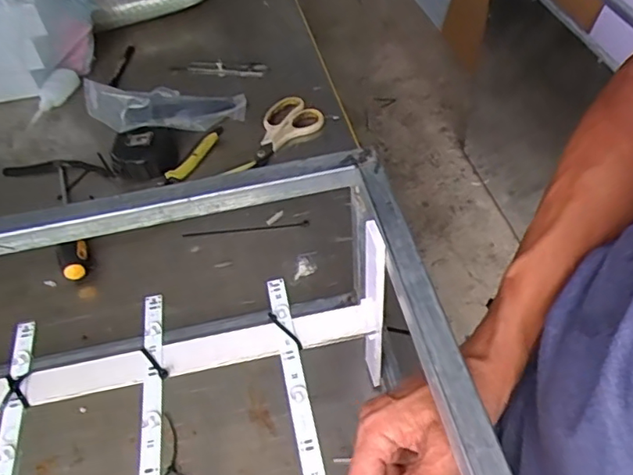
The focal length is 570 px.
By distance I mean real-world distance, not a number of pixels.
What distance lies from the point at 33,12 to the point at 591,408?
81.0 centimetres

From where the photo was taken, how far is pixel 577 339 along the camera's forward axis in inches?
12.32

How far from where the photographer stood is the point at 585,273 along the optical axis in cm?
34.8

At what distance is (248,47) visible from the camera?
3.442 ft

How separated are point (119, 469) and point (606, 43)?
1.521m

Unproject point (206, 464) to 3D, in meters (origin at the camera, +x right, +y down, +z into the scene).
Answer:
(-0.094, 0.195, 0.490)

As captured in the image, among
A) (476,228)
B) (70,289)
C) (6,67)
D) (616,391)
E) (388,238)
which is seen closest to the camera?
(616,391)

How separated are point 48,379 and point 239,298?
0.211 metres

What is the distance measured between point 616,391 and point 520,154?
1677mm

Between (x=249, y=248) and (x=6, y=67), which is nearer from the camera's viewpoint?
(x=249, y=248)

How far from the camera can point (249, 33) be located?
1039 mm

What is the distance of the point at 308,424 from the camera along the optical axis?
39.1cm

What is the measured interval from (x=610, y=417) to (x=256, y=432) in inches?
12.73

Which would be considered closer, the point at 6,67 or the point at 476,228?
the point at 6,67

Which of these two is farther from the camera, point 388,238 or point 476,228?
point 476,228

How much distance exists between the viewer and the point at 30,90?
840 millimetres

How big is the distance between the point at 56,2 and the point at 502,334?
73.9cm

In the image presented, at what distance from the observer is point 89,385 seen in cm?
43.1

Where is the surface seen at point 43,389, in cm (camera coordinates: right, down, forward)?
(-20.4, 11.4, 42.7)

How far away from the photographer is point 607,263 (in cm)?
33.5

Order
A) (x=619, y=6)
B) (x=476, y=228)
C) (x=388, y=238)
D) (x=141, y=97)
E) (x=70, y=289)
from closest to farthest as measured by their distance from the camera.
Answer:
1. (x=388, y=238)
2. (x=70, y=289)
3. (x=141, y=97)
4. (x=619, y=6)
5. (x=476, y=228)

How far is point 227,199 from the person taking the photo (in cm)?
42.0

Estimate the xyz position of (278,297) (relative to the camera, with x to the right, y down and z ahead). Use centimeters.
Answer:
(-3.1, 5.0, 47.4)
